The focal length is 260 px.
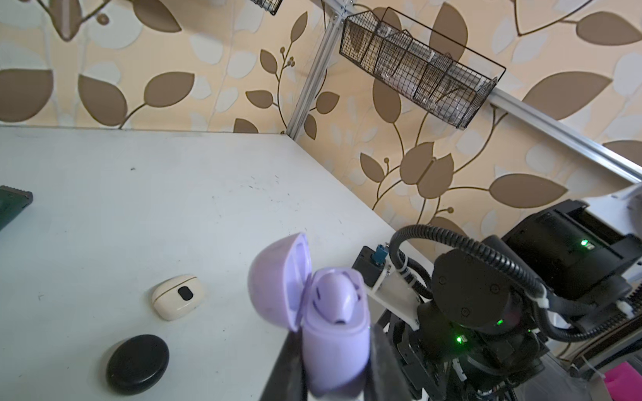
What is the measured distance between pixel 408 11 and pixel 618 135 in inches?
21.77

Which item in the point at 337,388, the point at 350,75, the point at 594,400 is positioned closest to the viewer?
the point at 337,388

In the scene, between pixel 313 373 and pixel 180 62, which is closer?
pixel 313 373

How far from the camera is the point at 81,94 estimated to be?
49.2 cm

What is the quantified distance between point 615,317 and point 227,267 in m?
0.431

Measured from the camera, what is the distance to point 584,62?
0.502 m

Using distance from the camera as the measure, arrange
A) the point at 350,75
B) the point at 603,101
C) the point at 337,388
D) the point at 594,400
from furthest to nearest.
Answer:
the point at 350,75 > the point at 594,400 > the point at 603,101 > the point at 337,388

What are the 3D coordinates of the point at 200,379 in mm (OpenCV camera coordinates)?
(-127, 177, 288)

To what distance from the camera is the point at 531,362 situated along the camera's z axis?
0.340 metres

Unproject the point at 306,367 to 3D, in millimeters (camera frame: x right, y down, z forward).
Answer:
(-4, 44, 74)

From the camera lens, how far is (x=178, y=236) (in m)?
0.412

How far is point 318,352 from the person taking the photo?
0.232 ft

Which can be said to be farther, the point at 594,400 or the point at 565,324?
the point at 594,400

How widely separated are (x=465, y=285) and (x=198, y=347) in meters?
0.292

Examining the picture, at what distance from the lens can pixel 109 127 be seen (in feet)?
1.819

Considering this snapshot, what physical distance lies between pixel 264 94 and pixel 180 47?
0.860 ft

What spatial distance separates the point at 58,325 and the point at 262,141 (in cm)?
59.9

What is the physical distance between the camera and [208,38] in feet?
1.908

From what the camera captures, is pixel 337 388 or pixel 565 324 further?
pixel 565 324

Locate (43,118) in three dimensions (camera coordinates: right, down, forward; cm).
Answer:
(-47.9, -13.4, 47.6)

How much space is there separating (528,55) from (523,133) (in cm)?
16.5

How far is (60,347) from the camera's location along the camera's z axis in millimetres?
263

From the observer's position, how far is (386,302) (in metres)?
0.282
